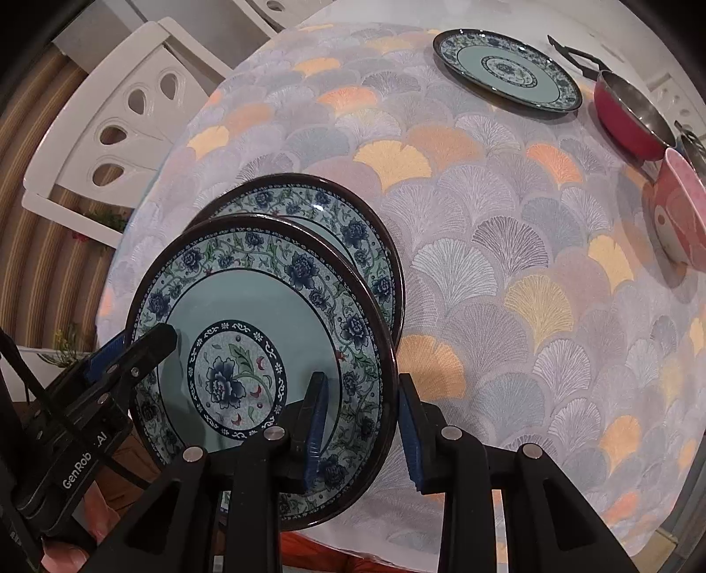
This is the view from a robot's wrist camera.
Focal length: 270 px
Operator: How far is the spot at pixel (404, 314) from where the picture was taken?
Robot: The spot at pixel (404, 314) sits about 15.0cm away.
Operator: Compute the depth of the spot at pixel (425, 136) in camera coordinates.
Robot: Depth: 17.1cm.
Operator: How far away from the viewer does the spot at pixel (307, 170) sit?
Robot: Maybe 18.0cm.
Operator: Please tell me the depth of the spot at pixel (557, 154) as seen from the camera.
Robot: The spot at pixel (557, 154) sits about 15.4cm away.
Operator: Guess how far the spot at pixel (388, 215) is from the lens.
Robot: It's 16.6cm away.
Operator: Now find how far the spot at pixel (544, 232) is from the spot at pixel (425, 136).
Robot: Somewhere around 11.2cm.
Operator: Is the spot at pixel (544, 232) less than 8cm out from the lens?
Robot: no
